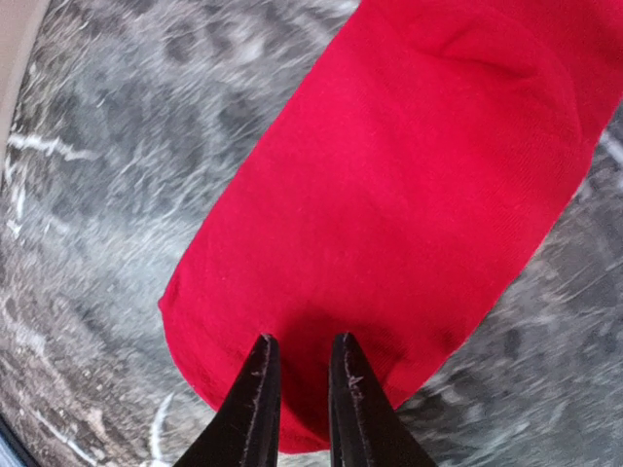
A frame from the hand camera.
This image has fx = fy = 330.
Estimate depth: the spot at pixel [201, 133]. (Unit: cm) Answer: Looking through the camera, the spot at pixel [201, 133] is about 9.8 cm away.
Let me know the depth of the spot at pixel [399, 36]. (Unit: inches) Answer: The camera is separated from the spot at pixel [399, 36] by 3.0 in.
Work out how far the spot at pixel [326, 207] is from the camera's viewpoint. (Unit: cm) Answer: Looking through the camera, the spot at pixel [326, 207] is about 8.7 cm away.
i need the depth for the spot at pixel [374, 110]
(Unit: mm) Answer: The camera is separated from the spot at pixel [374, 110] by 80 mm.
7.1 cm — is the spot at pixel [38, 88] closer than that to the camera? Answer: Nope.
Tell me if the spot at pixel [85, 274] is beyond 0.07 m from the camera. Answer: Yep.
